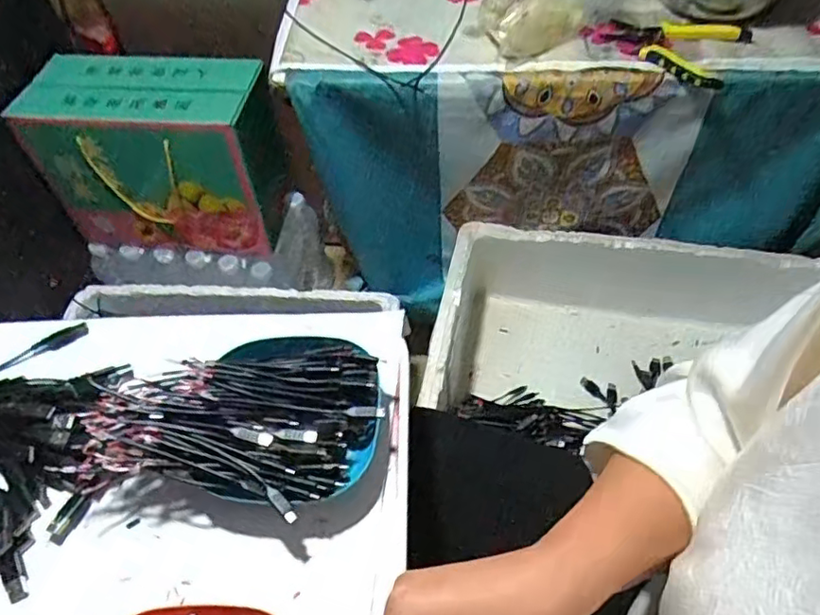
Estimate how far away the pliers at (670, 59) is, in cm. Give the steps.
Opposite edges: (606, 35), (751, 40)
Physical size across the line of sight ≈ 17.2 cm
Apparent size = √((751 - 606)² + (40 - 35)²) = 145 px
Focal length ≈ 610 px
Distance = focal length × physical size / apparent size = 610 × 17.2 / 145 = 72.4 cm
